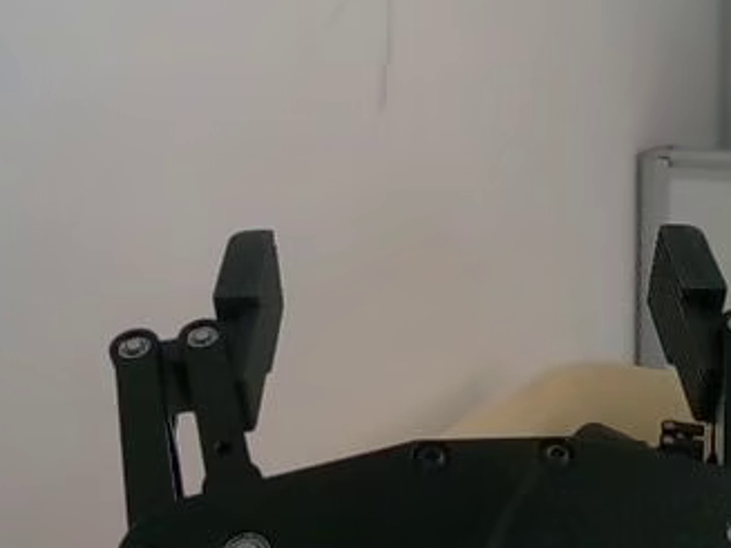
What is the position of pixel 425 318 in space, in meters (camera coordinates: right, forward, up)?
(0.050, 0.720, -0.035)

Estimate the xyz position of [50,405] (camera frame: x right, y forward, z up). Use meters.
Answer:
(-0.150, 0.448, -0.062)

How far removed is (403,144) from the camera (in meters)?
0.66

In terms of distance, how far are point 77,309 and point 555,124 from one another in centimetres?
54.6

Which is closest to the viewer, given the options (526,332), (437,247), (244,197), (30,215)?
(30,215)

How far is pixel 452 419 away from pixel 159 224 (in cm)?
36.9

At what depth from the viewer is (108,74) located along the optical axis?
45.1cm

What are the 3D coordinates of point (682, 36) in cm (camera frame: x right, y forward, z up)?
(42.3, 111.3, 31.4)

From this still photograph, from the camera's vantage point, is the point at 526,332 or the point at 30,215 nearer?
the point at 30,215

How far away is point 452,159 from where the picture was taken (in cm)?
71.9

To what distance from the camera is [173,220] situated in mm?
496

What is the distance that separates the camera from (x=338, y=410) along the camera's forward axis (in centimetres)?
64.1

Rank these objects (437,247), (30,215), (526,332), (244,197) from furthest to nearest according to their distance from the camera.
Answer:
(526,332), (437,247), (244,197), (30,215)

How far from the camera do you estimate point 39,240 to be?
433 mm

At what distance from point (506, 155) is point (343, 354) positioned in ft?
0.86

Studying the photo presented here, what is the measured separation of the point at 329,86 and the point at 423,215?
153mm

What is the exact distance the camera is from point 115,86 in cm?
45.4

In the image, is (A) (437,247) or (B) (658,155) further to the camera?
(B) (658,155)

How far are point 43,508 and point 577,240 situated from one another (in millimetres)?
621

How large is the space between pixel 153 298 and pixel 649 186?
0.69m

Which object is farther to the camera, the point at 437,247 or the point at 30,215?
the point at 437,247

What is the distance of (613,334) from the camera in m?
1.02

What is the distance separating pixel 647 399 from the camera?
0.77m
